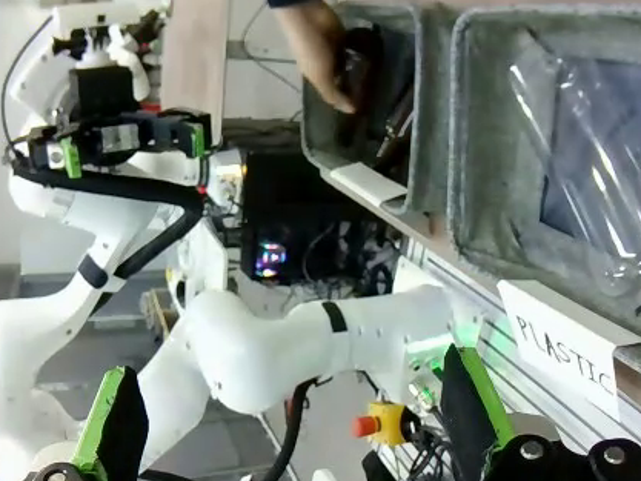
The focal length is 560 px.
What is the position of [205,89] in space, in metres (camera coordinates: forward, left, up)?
(1.814, 0.383, 0.508)

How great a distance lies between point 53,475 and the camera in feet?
0.309

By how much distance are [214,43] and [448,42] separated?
1.363 metres

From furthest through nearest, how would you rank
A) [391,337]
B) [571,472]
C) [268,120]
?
[268,120] → [391,337] → [571,472]

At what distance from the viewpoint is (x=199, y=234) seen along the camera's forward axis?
2089mm

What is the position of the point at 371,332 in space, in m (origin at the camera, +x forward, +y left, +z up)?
(0.837, -0.077, -0.139)

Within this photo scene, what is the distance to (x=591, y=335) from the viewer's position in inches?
14.19

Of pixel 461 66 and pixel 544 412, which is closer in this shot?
pixel 461 66

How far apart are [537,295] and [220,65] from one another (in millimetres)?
1468

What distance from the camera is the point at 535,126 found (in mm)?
488

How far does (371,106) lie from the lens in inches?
30.35

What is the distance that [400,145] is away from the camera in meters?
0.689

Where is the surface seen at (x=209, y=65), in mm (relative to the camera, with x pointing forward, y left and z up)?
(1781, 362, 585)

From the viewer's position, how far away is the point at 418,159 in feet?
1.814

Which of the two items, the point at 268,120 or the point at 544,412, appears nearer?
the point at 544,412

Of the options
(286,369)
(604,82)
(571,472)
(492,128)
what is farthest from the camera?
(286,369)

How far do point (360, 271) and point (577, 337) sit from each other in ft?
7.827

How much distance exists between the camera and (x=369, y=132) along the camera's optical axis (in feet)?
2.571

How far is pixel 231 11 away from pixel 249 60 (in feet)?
0.598

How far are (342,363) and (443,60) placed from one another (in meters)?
0.485

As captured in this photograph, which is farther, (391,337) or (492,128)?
(391,337)

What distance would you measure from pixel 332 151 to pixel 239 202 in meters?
1.133

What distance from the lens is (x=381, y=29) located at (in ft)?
2.410
